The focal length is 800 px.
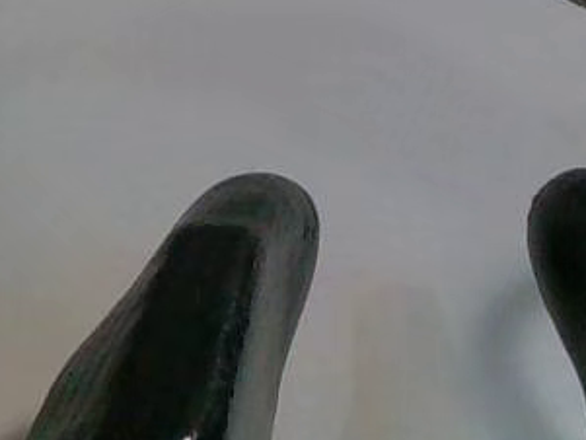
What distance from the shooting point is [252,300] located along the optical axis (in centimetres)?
7.4

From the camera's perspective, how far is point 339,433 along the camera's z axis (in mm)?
138

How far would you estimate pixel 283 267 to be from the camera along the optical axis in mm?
88

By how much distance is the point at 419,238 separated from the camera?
171 millimetres

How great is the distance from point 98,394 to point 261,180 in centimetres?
4.0

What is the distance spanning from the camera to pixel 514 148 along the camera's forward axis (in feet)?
0.659

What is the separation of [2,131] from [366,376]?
0.300 feet

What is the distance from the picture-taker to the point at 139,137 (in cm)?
17.8

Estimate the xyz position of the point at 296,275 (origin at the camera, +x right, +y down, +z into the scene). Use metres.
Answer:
(0.001, 0.007, 0.098)

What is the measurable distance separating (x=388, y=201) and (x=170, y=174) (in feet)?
0.157

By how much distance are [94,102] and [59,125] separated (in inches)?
0.42

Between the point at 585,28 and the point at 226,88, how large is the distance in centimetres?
12.9

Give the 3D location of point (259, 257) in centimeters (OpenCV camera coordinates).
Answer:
(-0.3, 0.4, 7.9)

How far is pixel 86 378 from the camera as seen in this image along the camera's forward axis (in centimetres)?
6.9

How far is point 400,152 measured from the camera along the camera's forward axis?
0.190 m

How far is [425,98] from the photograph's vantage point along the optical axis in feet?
0.679

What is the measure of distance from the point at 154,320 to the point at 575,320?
4.9cm

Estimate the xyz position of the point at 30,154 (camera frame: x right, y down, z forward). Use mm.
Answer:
(-54, -14, 169)
